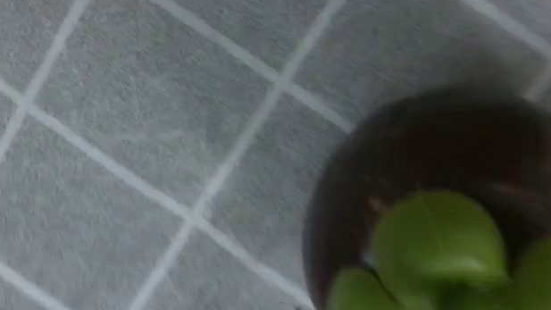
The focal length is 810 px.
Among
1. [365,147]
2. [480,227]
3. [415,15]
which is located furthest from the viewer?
[415,15]

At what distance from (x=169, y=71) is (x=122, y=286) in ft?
0.190

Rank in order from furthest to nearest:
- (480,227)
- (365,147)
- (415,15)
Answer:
(415,15) > (365,147) > (480,227)

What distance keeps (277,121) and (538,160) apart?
0.068 meters

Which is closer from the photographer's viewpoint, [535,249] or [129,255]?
[535,249]

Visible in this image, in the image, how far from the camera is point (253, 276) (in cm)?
20.9

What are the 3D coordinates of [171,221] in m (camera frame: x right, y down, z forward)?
(-0.027, 0.017, 0.210)

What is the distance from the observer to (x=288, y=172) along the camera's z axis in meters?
0.207

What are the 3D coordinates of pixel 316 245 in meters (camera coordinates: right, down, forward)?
(0.009, 0.020, 0.176)

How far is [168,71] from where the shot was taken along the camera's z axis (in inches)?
8.18

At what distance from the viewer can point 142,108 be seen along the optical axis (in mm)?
209

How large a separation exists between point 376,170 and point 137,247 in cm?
7.4

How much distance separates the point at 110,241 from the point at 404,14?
0.312 ft

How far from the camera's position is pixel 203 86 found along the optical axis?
20.8cm

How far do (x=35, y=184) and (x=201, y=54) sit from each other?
5.6 cm

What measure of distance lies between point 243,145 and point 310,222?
3.6 centimetres

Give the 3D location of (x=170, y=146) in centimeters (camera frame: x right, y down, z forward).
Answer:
(-2.7, -0.2, 20.9)

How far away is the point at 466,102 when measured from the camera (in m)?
0.175

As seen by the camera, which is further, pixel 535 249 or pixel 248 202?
pixel 248 202

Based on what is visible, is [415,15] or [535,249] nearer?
[535,249]

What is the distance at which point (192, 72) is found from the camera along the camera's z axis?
208 mm

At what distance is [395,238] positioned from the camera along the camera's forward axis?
155 mm

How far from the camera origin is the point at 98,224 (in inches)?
8.31
